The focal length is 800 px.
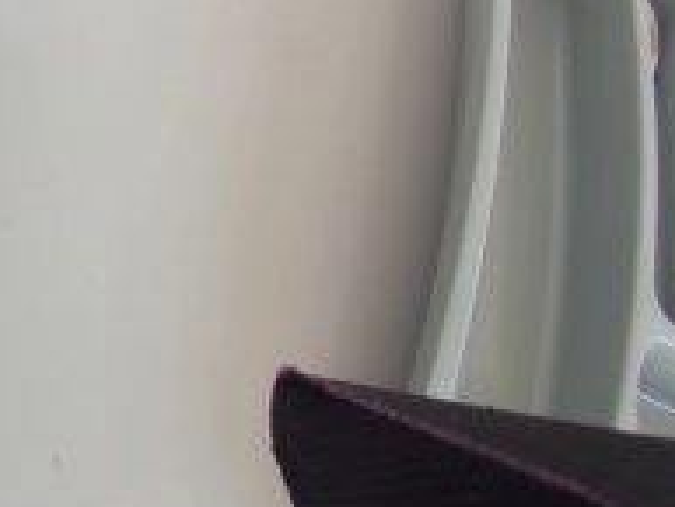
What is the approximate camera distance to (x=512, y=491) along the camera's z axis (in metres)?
0.07

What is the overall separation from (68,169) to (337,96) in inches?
4.71

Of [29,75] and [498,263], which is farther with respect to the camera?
[498,263]

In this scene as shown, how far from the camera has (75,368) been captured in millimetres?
239

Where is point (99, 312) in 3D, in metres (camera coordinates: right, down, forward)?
(-0.076, 0.020, 0.249)

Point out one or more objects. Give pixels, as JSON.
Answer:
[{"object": "grey organizer", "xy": [666, 190]}]

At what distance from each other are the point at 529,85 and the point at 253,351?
20.5cm

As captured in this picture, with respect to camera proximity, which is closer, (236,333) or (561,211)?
(236,333)

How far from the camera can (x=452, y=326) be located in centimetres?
25.7

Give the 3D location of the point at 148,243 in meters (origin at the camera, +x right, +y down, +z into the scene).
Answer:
(-0.064, -0.003, 0.266)

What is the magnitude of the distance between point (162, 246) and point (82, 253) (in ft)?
0.09

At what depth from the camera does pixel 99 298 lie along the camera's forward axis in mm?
250

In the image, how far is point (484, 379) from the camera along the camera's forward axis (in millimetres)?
307

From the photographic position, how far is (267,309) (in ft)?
0.91

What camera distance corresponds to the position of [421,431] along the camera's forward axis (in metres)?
0.08

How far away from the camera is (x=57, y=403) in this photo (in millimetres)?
232

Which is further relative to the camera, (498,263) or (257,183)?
(498,263)

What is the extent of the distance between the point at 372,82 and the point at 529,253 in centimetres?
10.0
